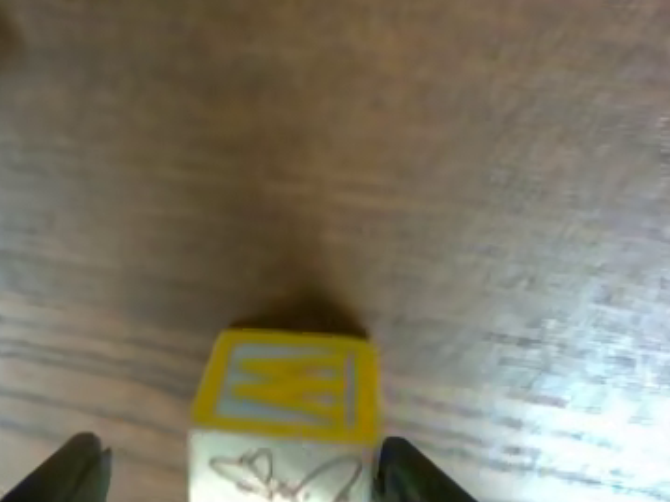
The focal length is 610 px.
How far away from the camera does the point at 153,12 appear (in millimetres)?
94

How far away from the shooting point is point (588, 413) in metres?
0.123

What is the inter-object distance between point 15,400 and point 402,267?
0.088m

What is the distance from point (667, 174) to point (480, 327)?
0.126 ft

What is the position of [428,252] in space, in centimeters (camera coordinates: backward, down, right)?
(-11.0, 0.0, 1.6)

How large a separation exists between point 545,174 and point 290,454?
6.1 centimetres

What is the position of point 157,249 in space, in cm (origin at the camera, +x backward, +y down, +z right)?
(-11.0, 0.0, -3.3)

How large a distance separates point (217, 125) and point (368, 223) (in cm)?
3.1

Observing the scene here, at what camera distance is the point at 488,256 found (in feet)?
0.363

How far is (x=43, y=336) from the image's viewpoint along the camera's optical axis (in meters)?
0.118

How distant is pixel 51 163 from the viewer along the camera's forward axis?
104mm

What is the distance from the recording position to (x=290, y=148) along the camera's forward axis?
0.337 feet

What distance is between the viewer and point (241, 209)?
0.352ft

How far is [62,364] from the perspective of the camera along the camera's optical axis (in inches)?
4.74

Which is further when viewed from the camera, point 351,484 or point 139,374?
point 139,374

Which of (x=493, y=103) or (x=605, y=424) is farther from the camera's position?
(x=605, y=424)

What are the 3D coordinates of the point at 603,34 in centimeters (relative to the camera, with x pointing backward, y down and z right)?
(-9.7, -3.2, 3.9)

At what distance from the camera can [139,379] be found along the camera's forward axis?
12.2 centimetres

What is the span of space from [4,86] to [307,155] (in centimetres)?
5.5

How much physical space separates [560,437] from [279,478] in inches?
2.40
